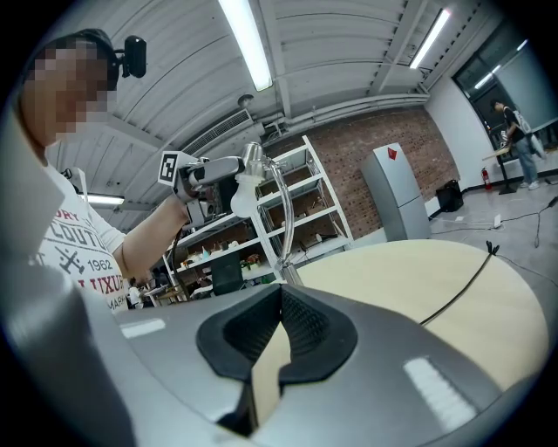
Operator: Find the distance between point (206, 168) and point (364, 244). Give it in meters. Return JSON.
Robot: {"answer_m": 2.42}
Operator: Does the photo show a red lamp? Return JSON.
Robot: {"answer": false}
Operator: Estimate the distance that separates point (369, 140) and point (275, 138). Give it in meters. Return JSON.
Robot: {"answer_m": 1.73}
